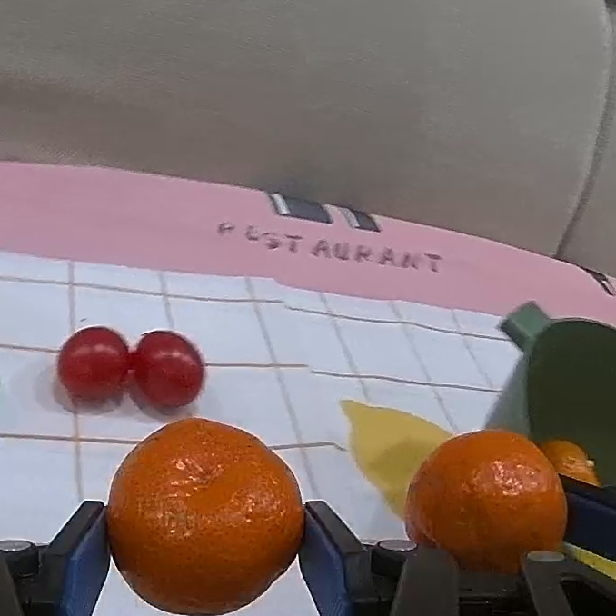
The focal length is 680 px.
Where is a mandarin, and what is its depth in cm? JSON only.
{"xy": [205, 511], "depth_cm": 13.1}
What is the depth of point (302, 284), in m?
0.40
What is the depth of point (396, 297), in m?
0.42
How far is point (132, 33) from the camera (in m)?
0.42
